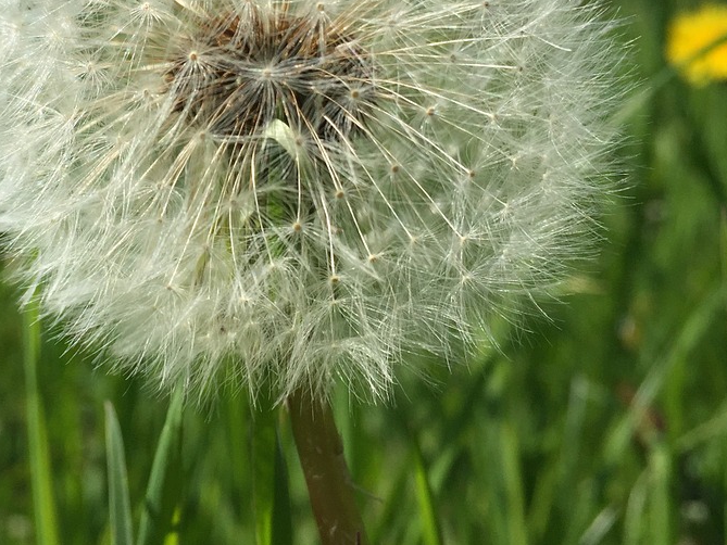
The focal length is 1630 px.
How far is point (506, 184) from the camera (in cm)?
12.2
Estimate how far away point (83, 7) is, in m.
0.131
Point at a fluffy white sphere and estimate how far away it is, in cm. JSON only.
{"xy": [285, 90], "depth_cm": 12.1}
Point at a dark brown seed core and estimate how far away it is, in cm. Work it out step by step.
Position in the image: (272, 78)
Endpoints: (163, 72), (375, 84)
Size in pixels = √((375 − 163)² + (84 − 72)²) = 212 px
Actual size ≈ 1.6 cm
Depth = focal length × actual size ÷ size in pixels = 1630 × 1.6 ÷ 212 = 12.3 cm
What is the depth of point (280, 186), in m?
0.116
